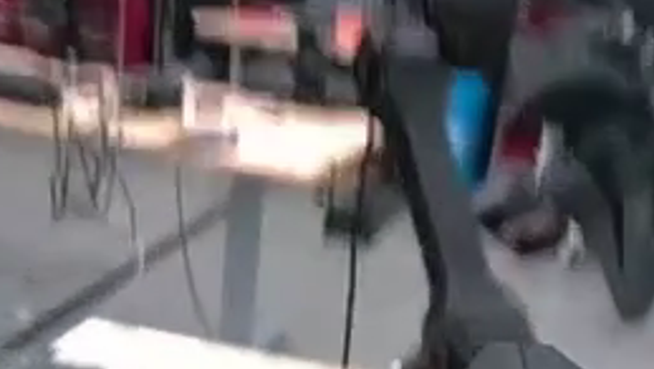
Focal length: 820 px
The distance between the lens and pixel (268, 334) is 9.4 feet.
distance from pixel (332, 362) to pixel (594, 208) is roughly 7.9 feet
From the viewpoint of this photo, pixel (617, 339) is 10.2 feet away.
